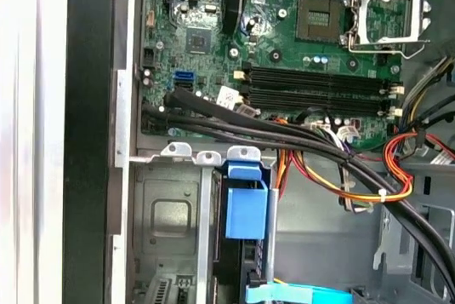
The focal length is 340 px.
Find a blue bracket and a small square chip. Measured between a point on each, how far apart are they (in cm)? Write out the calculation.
Blue bracket: at (320, 296), depth ≈ 17.4 cm
Small square chip: at (199, 38), depth ≈ 30.1 cm
Difference in the image plane ≈ 20.4 cm
Depth difference = 30.1 - 17.4 = 12.7 cm
Distance = √(difference in the image plane² + depth difference²) = √(20.4² + 12.7²) = 24.0 cm
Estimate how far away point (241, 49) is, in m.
0.31
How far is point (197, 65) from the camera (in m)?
0.30
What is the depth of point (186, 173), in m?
0.32
